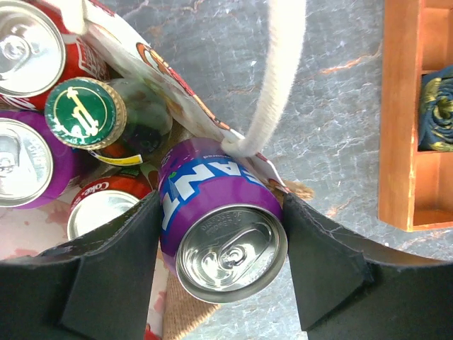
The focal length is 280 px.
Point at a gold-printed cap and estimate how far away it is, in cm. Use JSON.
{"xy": [85, 112], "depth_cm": 10.1}
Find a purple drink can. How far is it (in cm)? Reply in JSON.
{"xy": [224, 242], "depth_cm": 12.2}
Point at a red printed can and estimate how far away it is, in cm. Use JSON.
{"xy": [41, 54], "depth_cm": 16.1}
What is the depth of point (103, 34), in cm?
15.8
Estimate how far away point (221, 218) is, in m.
0.118
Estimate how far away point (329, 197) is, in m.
0.336
